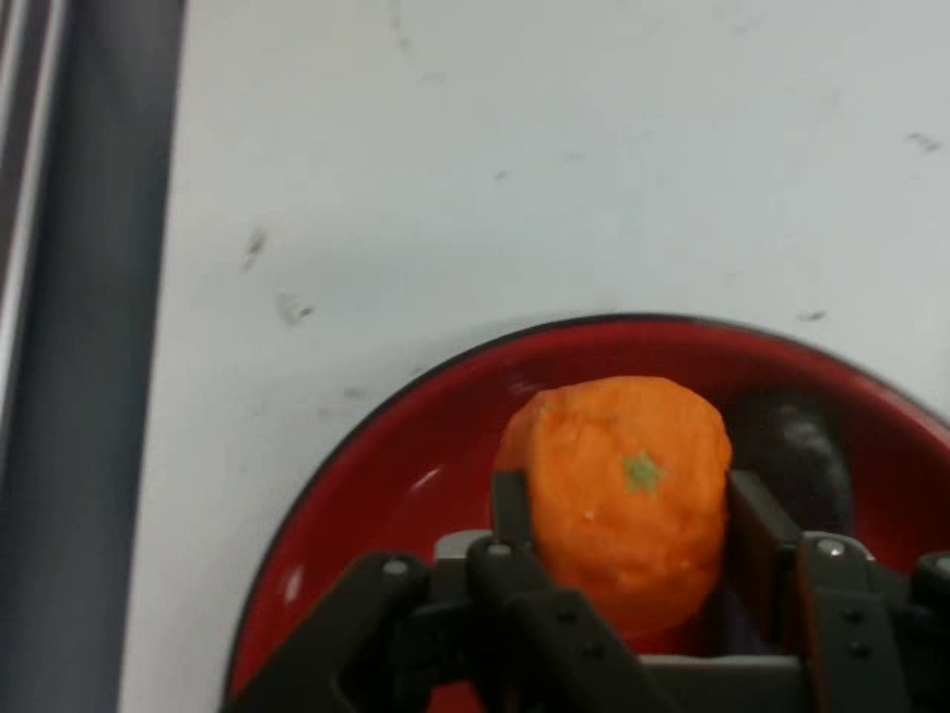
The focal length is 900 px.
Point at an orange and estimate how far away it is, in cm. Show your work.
Position in the image: (621, 456)
Edge pixels: (580, 383), (691, 612)
Size in pixels = √((691 − 580)² + (612 − 383)²) = 254 px
Real size ≈ 4.9 cm
Depth = focal length × real size / size in pixels = 900 × 4.9 / 254 = 17.4 cm
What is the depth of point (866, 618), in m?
0.11
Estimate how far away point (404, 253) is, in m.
0.35
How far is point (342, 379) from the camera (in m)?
0.34
